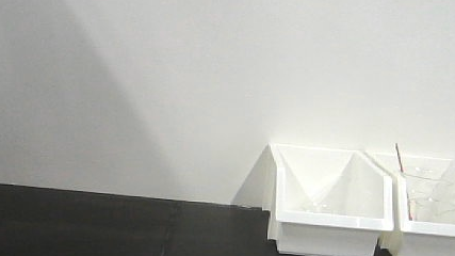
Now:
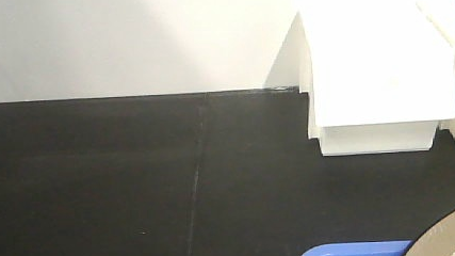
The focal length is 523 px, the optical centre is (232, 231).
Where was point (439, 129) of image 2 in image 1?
[379, 246]
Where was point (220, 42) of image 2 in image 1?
[198, 159]
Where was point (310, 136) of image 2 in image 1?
[269, 237]
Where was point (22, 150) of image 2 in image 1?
[1, 216]
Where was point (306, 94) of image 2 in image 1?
[267, 211]
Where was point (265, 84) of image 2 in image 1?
[233, 202]
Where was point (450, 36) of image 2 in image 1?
[389, 171]
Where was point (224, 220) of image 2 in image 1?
out of view
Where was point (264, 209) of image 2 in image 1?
out of view
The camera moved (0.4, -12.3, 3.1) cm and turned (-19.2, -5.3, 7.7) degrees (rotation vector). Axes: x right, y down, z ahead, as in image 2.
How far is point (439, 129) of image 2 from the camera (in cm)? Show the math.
Same point in image 1: (379, 246)
Lens distortion: small
Without the rotation = (379, 246) rotated by (19.2, 5.3, -7.7) degrees = (431, 38)
Disparity in y = 38 − 129 = -91 px
Pixels from centre = 38 − 231 = -193 px
Depth = (focal length × move down − pixels from centre × move ahead) / disparity = (523 × (-12.3) − (-193) × 3.1) / (-91) = (-6432.9 − (-598.3)) / (-91) = -5834.6 / (-91) = 64.1 cm
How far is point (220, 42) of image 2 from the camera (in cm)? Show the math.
Same point in image 1: (198, 159)
Lens distortion: small
Without the rotation = (198, 159) rotated by (19.2, 5.3, -7.7) degrees = (223, -32)
Disparity in y = -32 − 42 = -74 px
Pixels from centre = -32 − 231 = -263 px
Depth = (focal length × move down − pixels from centre × move ahead) / disparity = (523 × (-12.3) − (-263) × 3.1) / (-74) = (-6432.9 − (-815.3)) / (-74) = -5617.6 / (-74) = 75.9 cm
